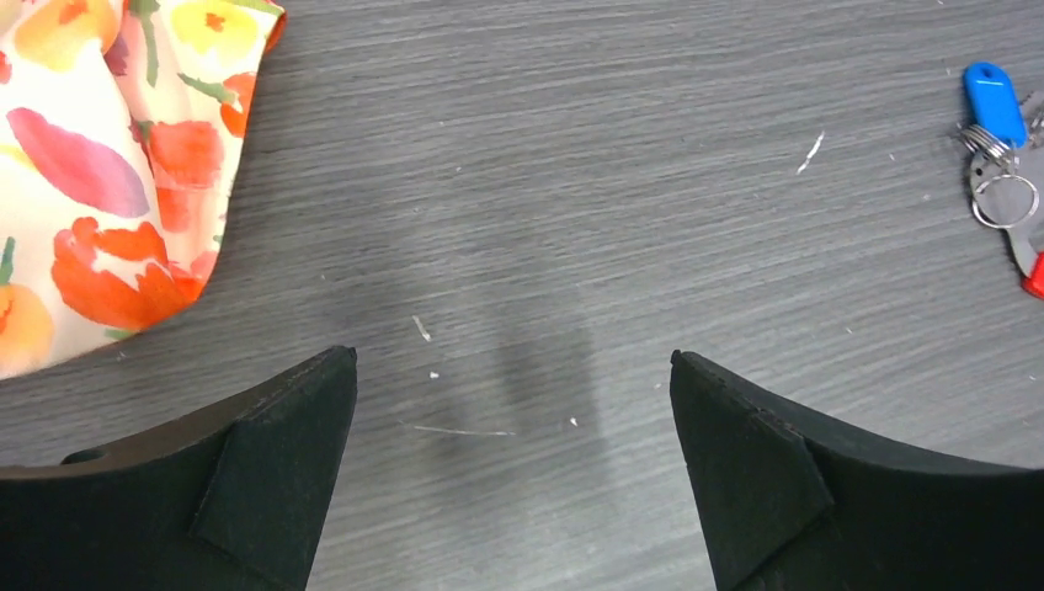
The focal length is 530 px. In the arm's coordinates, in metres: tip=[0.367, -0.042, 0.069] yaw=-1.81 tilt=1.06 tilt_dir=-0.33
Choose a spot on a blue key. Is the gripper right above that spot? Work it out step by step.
Blue key: at (987, 83)
Where the gripper would land: (492, 370)
Offset right in the image ≈ 0.232 m
Offset up in the image ≈ 0.135 m
Image right, in the arm's axes = (cos(yaw), sin(yaw)) = (cos(-1.81), sin(-1.81)) = (-0.237, -0.972)
Image up, in the arm's axes = (-sin(yaw), cos(yaw)) = (0.972, -0.237)
Move = offset right × image right + offset up × image up = 0.232 × (-0.237, -0.972) + 0.135 × (0.972, -0.237) = (0.076, -0.257) m
Goal = tip + move = (0.367, -0.042) + (0.076, -0.257) = (0.443, -0.299) m
Distance to move = √(0.076² + (-0.257)²) = 0.268 m
Lined up (within 0.02 m)? 0.268 ≥ 0.02, so no
